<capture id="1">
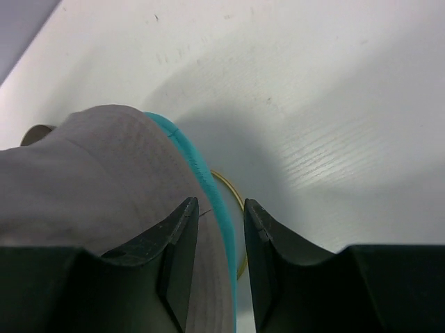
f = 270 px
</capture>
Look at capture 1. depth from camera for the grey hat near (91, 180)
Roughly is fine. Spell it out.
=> one hundred sixty-seven millimetres
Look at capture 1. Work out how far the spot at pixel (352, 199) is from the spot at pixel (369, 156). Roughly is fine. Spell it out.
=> thirty-seven millimetres
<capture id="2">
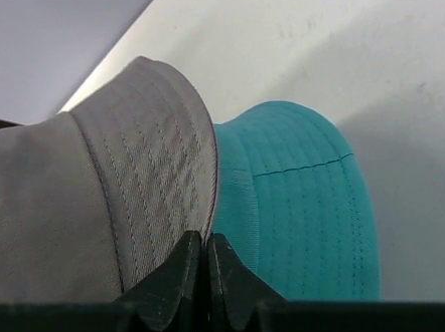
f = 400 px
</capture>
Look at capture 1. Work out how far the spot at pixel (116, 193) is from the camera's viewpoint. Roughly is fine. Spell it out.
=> one hundred sixty-nine millimetres
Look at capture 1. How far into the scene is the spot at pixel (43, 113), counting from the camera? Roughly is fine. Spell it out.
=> four hundred seventy-nine millimetres
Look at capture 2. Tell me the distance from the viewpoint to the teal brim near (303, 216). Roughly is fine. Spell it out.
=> one hundred eighty-one millimetres
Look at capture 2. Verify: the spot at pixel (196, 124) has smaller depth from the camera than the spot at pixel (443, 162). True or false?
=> true
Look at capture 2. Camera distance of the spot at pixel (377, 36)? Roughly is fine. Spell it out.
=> three hundred fifteen millimetres
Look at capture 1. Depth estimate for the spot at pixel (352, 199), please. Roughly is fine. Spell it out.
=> two hundred twenty-three millimetres
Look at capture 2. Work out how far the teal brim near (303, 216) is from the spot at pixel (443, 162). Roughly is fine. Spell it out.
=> one hundred thirty-two millimetres
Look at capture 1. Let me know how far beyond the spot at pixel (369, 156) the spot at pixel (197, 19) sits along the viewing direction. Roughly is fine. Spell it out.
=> eighty-eight millimetres
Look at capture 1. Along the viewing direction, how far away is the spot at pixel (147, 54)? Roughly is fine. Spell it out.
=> three hundred forty-six millimetres
